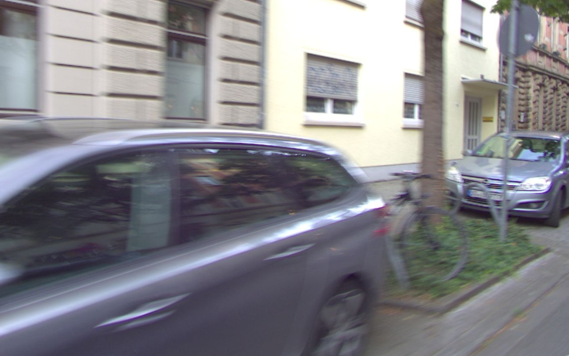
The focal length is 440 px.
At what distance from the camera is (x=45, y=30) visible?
17.9ft

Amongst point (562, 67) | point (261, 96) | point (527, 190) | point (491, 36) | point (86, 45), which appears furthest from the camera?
point (562, 67)

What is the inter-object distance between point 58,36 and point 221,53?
2746 mm

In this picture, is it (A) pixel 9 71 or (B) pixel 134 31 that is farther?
(B) pixel 134 31

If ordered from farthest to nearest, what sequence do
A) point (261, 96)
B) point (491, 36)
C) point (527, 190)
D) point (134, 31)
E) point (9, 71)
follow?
point (491, 36), point (261, 96), point (527, 190), point (134, 31), point (9, 71)

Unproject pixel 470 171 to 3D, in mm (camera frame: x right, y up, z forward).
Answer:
(3120, 124, 8093)

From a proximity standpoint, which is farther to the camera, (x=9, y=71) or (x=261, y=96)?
(x=261, y=96)

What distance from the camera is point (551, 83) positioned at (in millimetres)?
22801

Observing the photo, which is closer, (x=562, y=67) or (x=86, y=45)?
(x=86, y=45)

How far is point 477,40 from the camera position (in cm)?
1592

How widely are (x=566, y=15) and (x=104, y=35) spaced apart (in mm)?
11008

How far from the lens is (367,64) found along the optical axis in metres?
11.1

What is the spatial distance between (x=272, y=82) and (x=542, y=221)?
5067 mm

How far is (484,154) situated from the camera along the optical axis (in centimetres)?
861

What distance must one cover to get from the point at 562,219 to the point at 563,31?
20629mm

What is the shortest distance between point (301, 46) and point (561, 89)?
65.7ft

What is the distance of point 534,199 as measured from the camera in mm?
7433

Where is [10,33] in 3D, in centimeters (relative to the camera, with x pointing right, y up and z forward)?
(-383, 193, 563)

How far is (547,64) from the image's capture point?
2176 cm

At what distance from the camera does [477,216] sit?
804cm

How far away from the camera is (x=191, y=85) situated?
292 inches

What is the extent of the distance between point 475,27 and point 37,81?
49.6 ft

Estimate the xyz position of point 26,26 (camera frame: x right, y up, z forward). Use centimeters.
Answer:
(-366, 206, 573)
